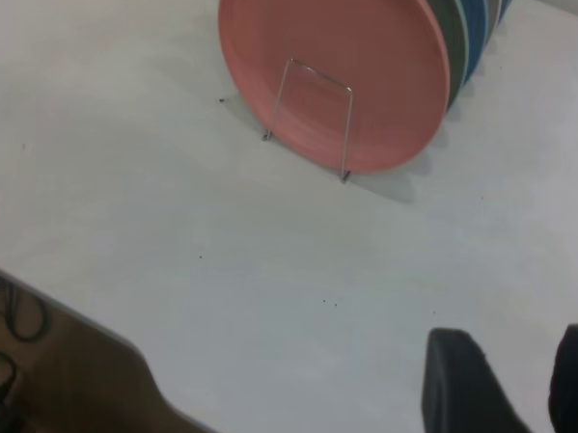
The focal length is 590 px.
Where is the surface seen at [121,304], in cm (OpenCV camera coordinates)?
(-12.8, 6.7, 44.5)

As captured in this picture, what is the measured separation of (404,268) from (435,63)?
0.165m

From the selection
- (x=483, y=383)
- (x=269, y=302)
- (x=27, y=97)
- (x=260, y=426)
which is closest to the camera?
(x=483, y=383)

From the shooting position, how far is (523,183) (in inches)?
21.36

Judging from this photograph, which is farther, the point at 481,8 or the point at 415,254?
the point at 415,254

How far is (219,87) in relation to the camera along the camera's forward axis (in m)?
0.571

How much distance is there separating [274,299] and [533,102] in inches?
13.46

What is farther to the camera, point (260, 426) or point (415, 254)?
point (415, 254)

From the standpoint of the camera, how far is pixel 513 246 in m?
0.506

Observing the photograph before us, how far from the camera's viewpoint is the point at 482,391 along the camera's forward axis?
0.098m

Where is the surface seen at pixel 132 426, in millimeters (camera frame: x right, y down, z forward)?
(-343, 462, 1285)

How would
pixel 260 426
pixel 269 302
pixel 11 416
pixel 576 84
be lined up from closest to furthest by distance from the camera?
pixel 260 426, pixel 269 302, pixel 576 84, pixel 11 416

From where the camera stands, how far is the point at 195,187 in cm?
50.7

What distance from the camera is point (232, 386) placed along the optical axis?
420mm

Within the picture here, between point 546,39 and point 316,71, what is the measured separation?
31.5cm

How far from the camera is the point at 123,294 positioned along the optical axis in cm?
44.9

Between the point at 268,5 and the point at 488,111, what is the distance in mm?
250

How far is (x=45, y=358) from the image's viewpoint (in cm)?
135.3

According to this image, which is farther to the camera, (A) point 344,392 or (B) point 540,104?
(B) point 540,104

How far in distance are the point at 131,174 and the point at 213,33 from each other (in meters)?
0.192

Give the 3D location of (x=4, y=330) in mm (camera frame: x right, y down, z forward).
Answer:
(-670, 269, 1378)

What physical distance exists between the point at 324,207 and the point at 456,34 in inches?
6.82

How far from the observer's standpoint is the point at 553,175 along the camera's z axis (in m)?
0.551
